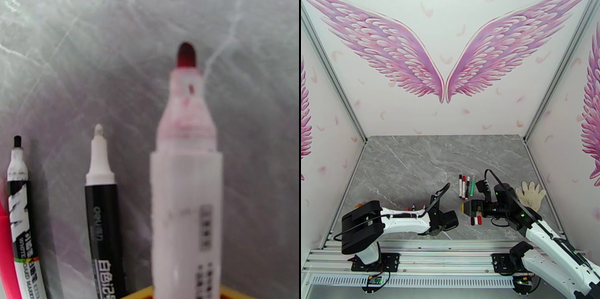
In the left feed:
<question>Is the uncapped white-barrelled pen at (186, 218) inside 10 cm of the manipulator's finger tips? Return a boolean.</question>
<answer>true</answer>
